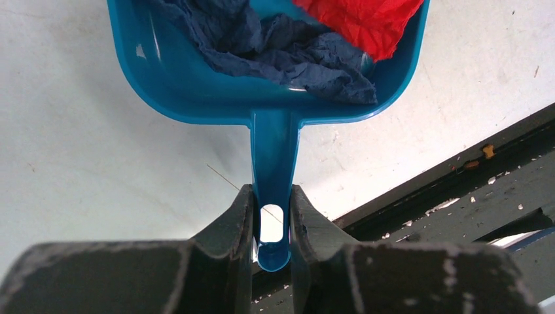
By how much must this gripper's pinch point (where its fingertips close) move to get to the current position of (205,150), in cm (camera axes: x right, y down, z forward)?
(-4.1, -2.2, 1.5)

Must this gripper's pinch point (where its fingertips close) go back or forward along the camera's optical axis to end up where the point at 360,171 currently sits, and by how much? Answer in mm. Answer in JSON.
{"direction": "forward", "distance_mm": 29}

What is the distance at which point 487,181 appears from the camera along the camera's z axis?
0.189m

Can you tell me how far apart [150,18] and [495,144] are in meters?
0.219

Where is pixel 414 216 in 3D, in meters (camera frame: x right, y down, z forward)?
(0.093, 0.040, 0.191)

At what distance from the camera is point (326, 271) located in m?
0.045

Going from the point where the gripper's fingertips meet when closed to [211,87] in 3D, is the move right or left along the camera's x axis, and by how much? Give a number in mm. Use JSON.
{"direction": "left", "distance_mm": 28}

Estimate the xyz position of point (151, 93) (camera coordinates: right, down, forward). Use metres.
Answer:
(-0.050, -0.025, 0.109)

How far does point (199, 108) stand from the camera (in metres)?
0.117

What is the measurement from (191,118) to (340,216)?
0.121 m

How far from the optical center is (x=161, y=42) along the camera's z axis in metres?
0.118

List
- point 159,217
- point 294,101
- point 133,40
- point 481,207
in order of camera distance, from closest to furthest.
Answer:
1. point 133,40
2. point 294,101
3. point 159,217
4. point 481,207

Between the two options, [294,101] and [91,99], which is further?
[91,99]

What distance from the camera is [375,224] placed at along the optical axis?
0.634ft

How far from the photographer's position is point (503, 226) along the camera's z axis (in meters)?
0.200

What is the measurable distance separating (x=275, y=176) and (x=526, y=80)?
0.573 ft

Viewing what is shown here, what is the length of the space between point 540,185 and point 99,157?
0.287 m

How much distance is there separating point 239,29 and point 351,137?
3.65 inches

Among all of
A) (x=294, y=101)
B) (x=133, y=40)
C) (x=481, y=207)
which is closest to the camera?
(x=133, y=40)

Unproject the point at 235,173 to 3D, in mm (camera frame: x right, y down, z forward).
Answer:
(-26, 9, 170)

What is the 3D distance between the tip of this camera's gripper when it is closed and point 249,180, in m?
0.029

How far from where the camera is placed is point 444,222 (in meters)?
0.193

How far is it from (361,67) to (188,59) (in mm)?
75

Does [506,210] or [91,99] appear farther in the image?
[506,210]

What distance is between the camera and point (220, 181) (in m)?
0.171

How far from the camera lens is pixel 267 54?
115 mm

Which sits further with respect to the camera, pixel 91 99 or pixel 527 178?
pixel 527 178
